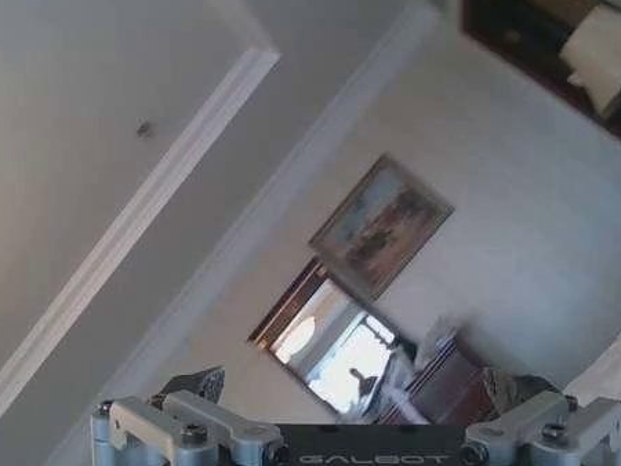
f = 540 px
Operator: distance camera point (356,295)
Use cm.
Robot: About 358.3 centimeters.
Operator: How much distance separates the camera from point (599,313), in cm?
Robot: About 320.7 centimeters.
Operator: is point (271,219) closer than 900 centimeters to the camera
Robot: Yes.
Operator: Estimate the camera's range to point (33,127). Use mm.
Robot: About 2127 millimeters.
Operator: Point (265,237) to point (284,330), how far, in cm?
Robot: About 66.2 centimeters.
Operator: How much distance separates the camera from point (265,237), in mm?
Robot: About 3828 millimeters.
